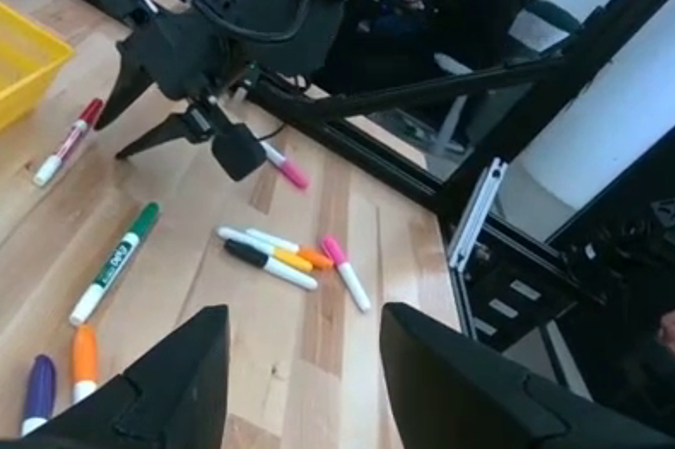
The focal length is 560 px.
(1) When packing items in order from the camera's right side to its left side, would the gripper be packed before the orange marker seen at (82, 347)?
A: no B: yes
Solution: B: yes
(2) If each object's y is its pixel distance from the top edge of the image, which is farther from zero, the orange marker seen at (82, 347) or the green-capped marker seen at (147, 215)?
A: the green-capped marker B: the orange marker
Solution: B: the orange marker
